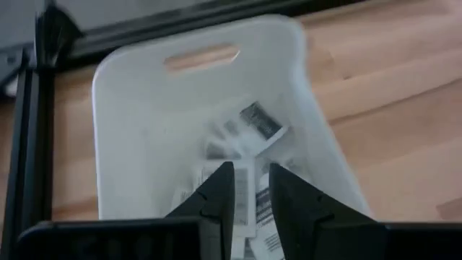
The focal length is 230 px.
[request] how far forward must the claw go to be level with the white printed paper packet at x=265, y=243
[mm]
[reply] 35 millimetres.
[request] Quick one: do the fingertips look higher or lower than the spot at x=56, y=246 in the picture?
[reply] Higher.
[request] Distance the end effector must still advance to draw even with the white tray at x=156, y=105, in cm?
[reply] 9.5 centimetres.
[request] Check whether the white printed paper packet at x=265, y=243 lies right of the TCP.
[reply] Yes.
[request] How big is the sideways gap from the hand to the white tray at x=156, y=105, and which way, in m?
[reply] Left by 0.075 metres.
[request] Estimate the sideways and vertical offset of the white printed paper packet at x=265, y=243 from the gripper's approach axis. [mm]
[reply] Right by 13 millimetres, down by 78 millimetres.
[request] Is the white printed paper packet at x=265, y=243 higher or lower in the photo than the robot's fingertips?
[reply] Lower.
